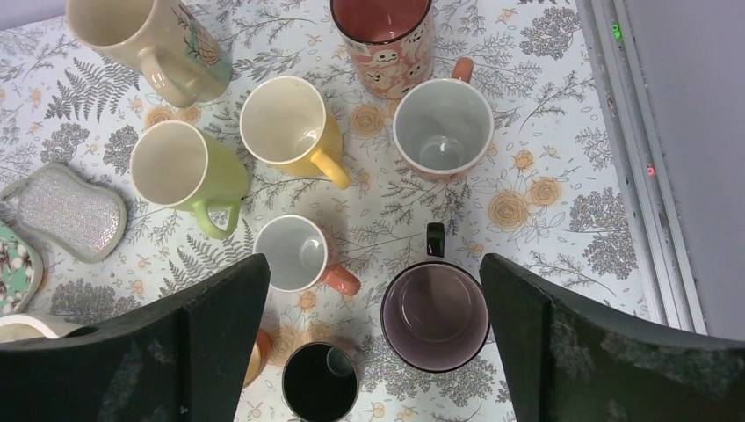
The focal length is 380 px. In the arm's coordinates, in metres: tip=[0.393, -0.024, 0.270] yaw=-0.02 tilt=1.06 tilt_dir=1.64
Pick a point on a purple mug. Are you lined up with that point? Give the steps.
Purple mug: at (433, 308)
Spot straight below the gripper: (410, 272)
Offset right in the picture ≈ 0.017 m
Offset up in the picture ≈ -0.034 m
Picture right, in the arm's axes = (cos(yaw), sin(yaw)) = (cos(-0.02), sin(-0.02)) = (1.000, -0.020)
Picture up, in the arm's axes = (-sin(yaw), cos(yaw)) = (0.020, 1.000)
Move = offset right · picture right + offset up · picture up = 0.017 · (1.000, -0.020) + (-0.034) · (0.020, 1.000) = (0.016, -0.034) m
Goal = tip + move = (0.393, -0.024) + (0.016, -0.034) = (0.409, -0.058) m
Distance to move = √(0.016² + (-0.034)²) = 0.038 m
Lined up (within 0.02 m)? 0.038 ≥ 0.02, so no
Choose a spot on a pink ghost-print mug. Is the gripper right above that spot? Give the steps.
Pink ghost-print mug: at (386, 26)
Spot straight below the gripper: (410, 272)
Offset right in the picture ≈ -0.023 m
Offset up in the picture ≈ 0.264 m
Picture right, in the arm's axes = (cos(yaw), sin(yaw)) = (cos(-0.02), sin(-0.02)) = (1.000, -0.020)
Picture up, in the arm's axes = (-sin(yaw), cos(yaw)) = (0.020, 1.000)
Move = offset right · picture right + offset up · picture up = -0.023 · (1.000, -0.020) + 0.264 · (0.020, 1.000) = (-0.018, 0.264) m
Goal = tip + move = (0.393, -0.024) + (-0.018, 0.264) = (0.375, 0.240) m
Distance to move = √((-0.018)² + 0.264²) = 0.265 m
Lined up (within 0.02 m)? 0.265 ≥ 0.02, so no
